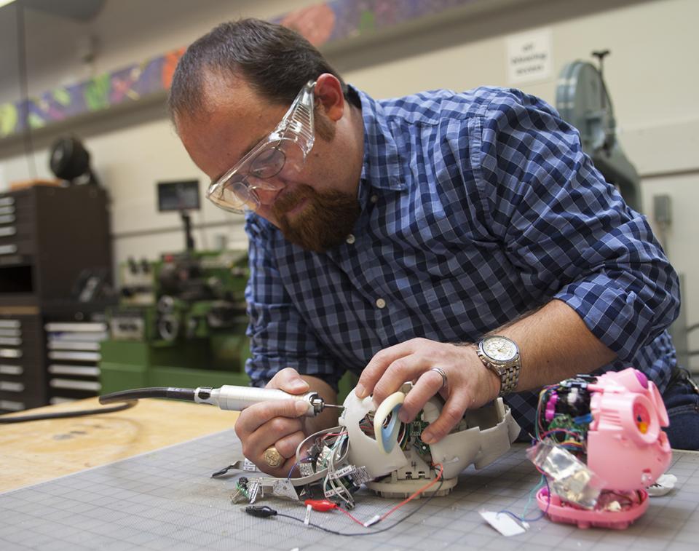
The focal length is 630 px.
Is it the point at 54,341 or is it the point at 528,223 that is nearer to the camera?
the point at 528,223

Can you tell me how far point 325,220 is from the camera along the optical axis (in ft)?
3.87

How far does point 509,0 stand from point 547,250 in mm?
1801

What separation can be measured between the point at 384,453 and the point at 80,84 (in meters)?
4.00

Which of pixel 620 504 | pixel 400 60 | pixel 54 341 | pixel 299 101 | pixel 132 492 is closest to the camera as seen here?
pixel 620 504

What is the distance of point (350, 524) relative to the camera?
0.73 m

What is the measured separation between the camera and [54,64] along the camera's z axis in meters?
4.45

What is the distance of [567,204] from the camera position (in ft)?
3.24

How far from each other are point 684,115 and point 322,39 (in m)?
1.59

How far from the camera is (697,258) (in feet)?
7.06

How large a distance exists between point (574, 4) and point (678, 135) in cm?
64

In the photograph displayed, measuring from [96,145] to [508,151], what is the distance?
12.2 ft

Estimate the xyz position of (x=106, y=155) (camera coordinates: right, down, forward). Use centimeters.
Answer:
(-159, -79, 412)

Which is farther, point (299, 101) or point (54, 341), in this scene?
point (54, 341)

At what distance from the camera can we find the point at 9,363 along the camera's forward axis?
360 centimetres

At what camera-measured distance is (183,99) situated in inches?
42.7

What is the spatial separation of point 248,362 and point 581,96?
3.83ft

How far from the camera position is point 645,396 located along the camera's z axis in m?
0.67

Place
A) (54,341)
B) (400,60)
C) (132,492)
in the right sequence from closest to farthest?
1. (132,492)
2. (400,60)
3. (54,341)

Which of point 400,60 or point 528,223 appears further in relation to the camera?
point 400,60

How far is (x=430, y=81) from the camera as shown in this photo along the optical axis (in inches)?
108

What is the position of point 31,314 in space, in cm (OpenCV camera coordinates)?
(-174, 22, 344)

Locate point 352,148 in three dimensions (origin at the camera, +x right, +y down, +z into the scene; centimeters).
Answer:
(0, -25, 122)
